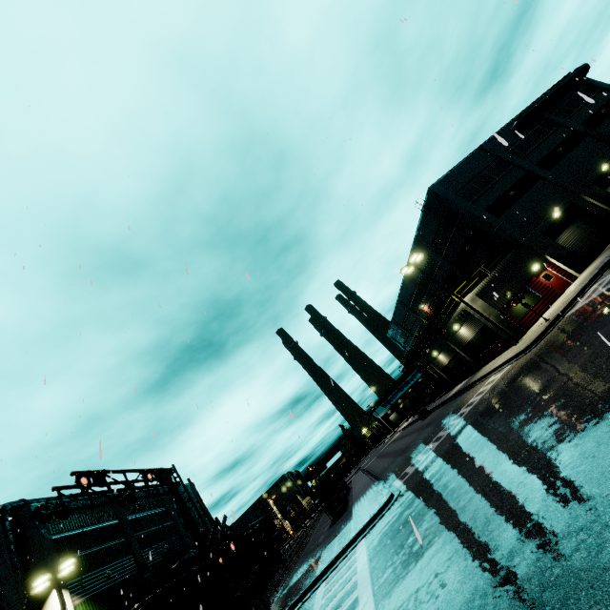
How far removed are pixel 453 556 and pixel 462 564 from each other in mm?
612

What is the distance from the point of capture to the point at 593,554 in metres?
3.74

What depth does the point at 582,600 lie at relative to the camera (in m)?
3.38

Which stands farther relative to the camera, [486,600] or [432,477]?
[432,477]

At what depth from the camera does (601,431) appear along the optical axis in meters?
5.64

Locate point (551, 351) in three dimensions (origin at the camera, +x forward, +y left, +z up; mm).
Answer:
(13648, -11025, -2069)

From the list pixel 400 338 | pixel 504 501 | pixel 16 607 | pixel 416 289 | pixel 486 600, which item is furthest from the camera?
pixel 400 338

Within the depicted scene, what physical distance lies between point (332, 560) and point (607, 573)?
564 inches

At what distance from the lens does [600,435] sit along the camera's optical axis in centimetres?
557

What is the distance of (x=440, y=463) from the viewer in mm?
13641

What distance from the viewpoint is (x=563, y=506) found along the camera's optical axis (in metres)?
4.85

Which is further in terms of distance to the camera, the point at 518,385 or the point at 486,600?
the point at 518,385

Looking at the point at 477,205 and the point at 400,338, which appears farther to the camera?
the point at 400,338

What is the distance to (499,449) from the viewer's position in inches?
359

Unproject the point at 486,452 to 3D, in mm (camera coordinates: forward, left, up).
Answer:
(9891, -5888, -4775)

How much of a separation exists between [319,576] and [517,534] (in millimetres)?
12728

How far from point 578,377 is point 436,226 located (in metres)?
28.2

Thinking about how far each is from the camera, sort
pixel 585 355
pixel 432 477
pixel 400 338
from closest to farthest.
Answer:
pixel 585 355 → pixel 432 477 → pixel 400 338

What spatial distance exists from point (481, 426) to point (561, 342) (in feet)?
16.8

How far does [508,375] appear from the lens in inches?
683

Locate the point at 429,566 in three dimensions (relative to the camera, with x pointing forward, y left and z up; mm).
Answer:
(6871, -2802, -5894)

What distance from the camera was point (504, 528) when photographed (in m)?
5.68

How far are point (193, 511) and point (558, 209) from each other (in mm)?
52314
